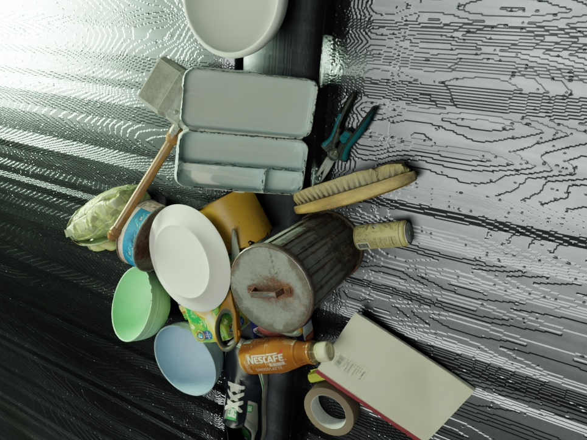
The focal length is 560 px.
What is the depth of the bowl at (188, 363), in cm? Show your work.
Edge pixels: (155, 336), (216, 382)
Physical span: about 15.2 cm
Span in pixels = sqrt((216 - 155)^2 + (382 - 336)^2) = 76 px
Depth = focal length * physical span / span in pixels = 560 * 15.2 / 76 = 112.0 cm
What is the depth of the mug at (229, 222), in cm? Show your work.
Edge pixels: (222, 196), (253, 244)
Physical span: about 9.5 cm
Span in pixels = sqrt((253 - 222)^2 + (244 - 196)^2) = 57 px
Depth = focal length * physical span / span in pixels = 560 * 9.5 / 57 = 93.3 cm
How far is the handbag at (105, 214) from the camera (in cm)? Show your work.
Edge pixels: (118, 186), (96, 251)
Physical span: about 13.7 cm
Span in pixels = sqrt((118 - 96)^2 + (251 - 186)^2) = 69 px
Depth = focal length * physical span / span in pixels = 560 * 13.7 / 69 = 111.2 cm
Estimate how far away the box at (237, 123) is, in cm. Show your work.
Edge pixels: (180, 117), (313, 117)
Physical span: about 20.3 cm
Span in pixels = 313 - 180 = 133 px
Depth = focal length * physical span / span in pixels = 560 * 20.3 / 133 = 85.5 cm
